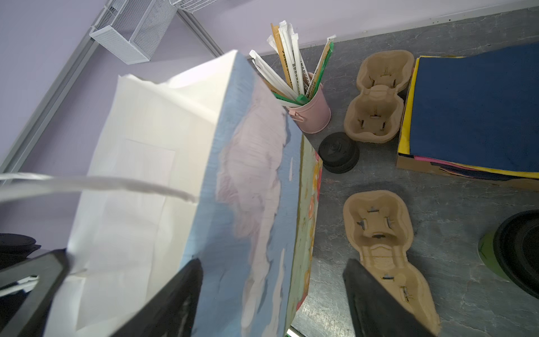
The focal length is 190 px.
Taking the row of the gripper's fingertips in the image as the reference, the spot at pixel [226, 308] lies below it.
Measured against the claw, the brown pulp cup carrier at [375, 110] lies right.
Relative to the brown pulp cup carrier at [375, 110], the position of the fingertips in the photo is lower.
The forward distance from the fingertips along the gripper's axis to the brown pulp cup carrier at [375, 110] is 36.3cm.
